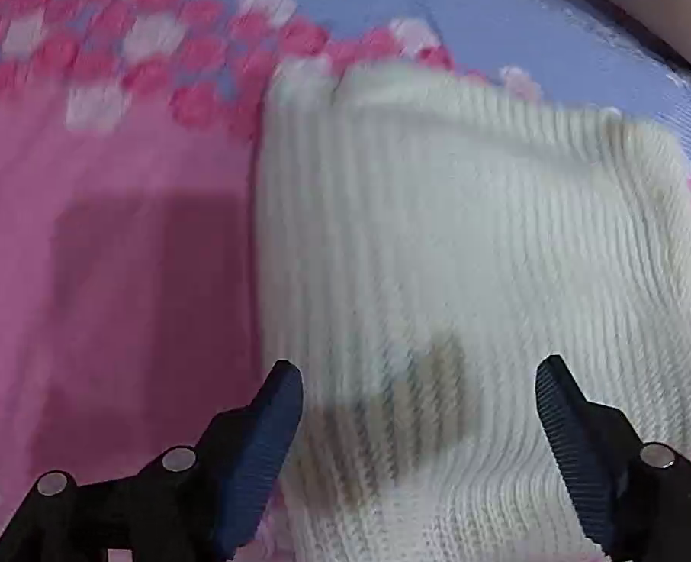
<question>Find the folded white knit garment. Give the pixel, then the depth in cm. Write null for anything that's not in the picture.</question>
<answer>(480, 295), 17.0 cm</answer>
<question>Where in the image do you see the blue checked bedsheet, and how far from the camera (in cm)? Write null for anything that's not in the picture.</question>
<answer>null</answer>
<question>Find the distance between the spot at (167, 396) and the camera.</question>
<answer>I'd estimate 18.0 cm.</answer>
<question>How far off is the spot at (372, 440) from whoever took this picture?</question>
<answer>About 15.2 cm from the camera.</answer>
